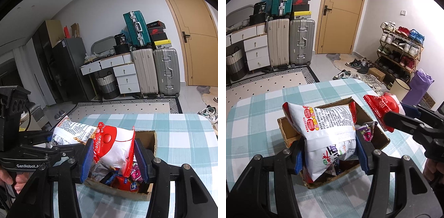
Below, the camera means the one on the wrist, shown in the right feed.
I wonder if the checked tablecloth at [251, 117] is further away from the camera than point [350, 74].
No
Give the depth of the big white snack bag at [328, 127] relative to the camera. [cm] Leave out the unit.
9
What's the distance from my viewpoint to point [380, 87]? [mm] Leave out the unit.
1427
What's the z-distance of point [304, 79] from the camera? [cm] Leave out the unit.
128
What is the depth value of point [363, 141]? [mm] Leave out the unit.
91
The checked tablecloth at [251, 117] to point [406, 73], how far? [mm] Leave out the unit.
1940
